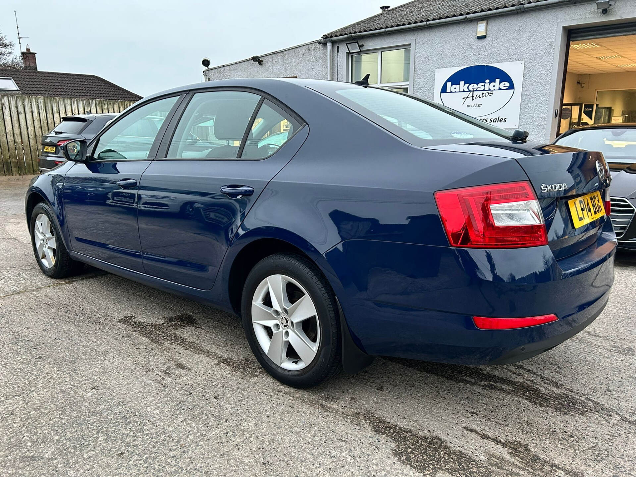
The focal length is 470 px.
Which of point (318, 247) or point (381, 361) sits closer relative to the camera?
point (318, 247)

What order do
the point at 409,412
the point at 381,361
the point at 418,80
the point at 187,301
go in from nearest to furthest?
the point at 409,412 → the point at 381,361 → the point at 187,301 → the point at 418,80

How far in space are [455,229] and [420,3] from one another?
46.5 ft

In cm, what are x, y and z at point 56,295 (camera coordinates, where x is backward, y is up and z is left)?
(-380, -46, 210)

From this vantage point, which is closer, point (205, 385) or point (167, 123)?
point (205, 385)

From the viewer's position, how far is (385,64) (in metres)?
12.9

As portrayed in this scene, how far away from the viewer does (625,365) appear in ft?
8.58

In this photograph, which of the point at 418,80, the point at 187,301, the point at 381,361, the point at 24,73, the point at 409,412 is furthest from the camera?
the point at 24,73

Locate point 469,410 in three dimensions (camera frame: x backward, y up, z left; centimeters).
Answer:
(-220, -80, -71)

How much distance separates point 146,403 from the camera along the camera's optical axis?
2.25 metres

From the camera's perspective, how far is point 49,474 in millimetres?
1784

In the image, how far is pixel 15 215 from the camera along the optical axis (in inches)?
301

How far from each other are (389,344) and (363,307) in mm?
196

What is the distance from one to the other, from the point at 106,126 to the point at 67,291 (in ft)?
4.56

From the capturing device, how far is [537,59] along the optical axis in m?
10.1

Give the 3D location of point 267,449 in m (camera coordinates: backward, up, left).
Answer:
(-1.92, -0.86, 0.21)

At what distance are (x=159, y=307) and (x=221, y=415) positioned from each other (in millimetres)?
1603

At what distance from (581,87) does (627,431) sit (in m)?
21.7

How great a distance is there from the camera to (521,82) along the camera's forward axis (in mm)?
10398

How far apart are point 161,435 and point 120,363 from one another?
0.78 metres

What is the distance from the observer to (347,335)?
2.12 m

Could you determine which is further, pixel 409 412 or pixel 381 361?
pixel 381 361

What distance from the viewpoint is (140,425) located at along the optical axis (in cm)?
208
